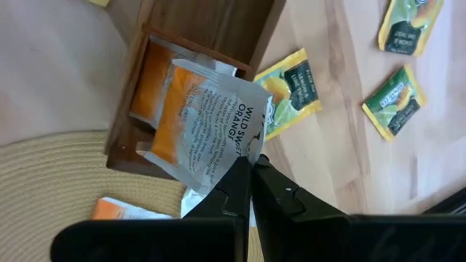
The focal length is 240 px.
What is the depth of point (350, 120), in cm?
26.3
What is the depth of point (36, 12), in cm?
15.2
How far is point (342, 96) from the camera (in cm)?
24.8
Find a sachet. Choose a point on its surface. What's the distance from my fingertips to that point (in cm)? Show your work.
Where the fingertips would meet: pixel (255, 170), depth ≈ 10.9 cm
Sachet: pixel (204, 117), depth ≈ 11.7 cm
Ahead = object depth - fingertip depth = 11.7 - 10.9 = 0.8 cm
Right of the fingertips ≈ -2.4 cm
Down from the fingertips ≈ -2.5 cm
Straight-line distance = sqrt(ahead^2 + right^2 + down^2) = sqrt(0.8^2 + (-2.4)^2 + (-2.5)^2) = 3.6 cm
